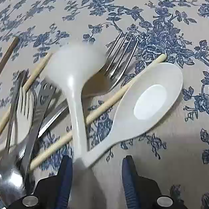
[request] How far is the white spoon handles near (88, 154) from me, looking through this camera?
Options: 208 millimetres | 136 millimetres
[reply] 136 millimetres
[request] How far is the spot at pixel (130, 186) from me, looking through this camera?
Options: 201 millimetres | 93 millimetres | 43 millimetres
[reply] 93 millimetres
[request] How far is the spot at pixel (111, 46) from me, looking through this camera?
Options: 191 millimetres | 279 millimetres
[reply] 191 millimetres
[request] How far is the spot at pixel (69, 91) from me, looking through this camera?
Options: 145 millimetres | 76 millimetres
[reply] 145 millimetres
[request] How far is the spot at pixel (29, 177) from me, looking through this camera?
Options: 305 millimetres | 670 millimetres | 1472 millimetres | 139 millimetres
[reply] 139 millimetres
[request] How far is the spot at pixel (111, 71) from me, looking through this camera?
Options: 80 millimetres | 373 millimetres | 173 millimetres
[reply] 173 millimetres
